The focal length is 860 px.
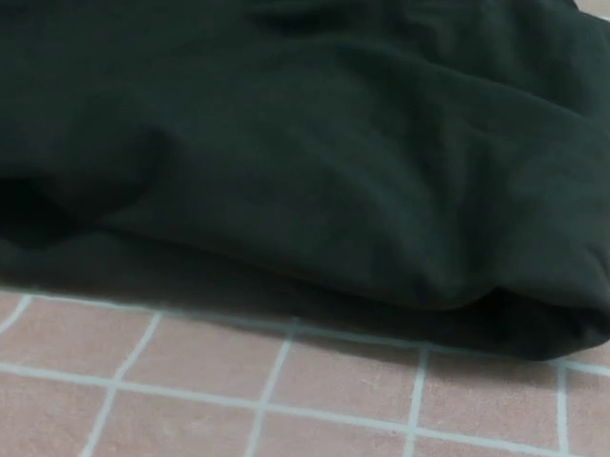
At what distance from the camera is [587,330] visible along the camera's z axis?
27.7 centimetres

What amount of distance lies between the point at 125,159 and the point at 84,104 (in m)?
0.038

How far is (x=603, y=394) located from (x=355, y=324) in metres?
0.090

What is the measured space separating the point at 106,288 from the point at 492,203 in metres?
0.144

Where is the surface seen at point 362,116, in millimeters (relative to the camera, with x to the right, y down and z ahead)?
(24, -47, 356)

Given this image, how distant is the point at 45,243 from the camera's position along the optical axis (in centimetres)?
33.8

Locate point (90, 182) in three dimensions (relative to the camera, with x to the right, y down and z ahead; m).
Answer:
(-0.077, -0.017, 0.330)

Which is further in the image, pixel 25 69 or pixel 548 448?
pixel 25 69

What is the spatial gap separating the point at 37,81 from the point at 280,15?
11.0 centimetres

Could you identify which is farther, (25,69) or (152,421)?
(25,69)

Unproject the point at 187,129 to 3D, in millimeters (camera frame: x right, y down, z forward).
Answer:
(-44, -38, 336)

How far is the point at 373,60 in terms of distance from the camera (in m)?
0.375

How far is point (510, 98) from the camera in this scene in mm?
337

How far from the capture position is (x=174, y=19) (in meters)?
0.418

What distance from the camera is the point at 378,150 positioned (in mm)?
340

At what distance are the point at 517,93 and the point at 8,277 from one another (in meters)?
0.207

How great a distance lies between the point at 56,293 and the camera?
1.089 feet

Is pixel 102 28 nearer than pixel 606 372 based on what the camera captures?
No

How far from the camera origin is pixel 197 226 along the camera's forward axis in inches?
12.39

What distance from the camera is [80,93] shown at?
1.202 feet
